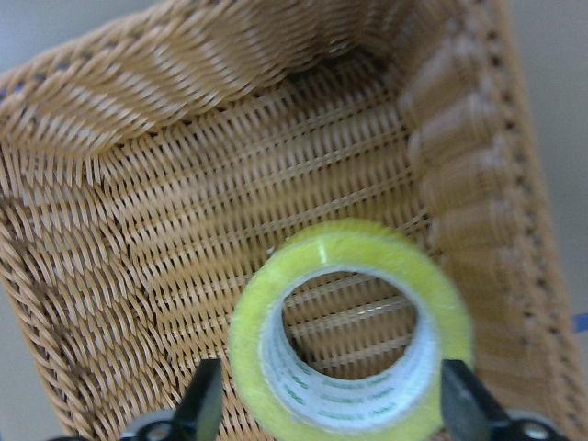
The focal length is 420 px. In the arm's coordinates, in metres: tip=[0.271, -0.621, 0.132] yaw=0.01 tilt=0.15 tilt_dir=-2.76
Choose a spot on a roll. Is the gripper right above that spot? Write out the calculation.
Roll: at (349, 243)
Going straight down, the gripper lands at: (340, 287)
Offset right in the image: about 0.006 m
Offset up in the image: about 0.040 m
Image right, in the arm's axes = (cos(yaw), sin(yaw)) = (cos(0.01), sin(0.01)) = (1.000, 0.010)
Image up, in the arm's axes = (-sin(yaw), cos(yaw)) = (-0.010, 1.000)
Move = offset right * image right + offset up * image up = 0.006 * (1.000, 0.010) + 0.040 * (-0.010, 1.000) = (0.006, 0.040) m
New position = tip + move = (0.271, -0.621) + (0.006, 0.040) = (0.277, -0.581) m
Distance to move = sqrt(0.006^2 + 0.040^2) = 0.040 m
Lined up (within 0.02 m)? 0.040 >= 0.02, so no
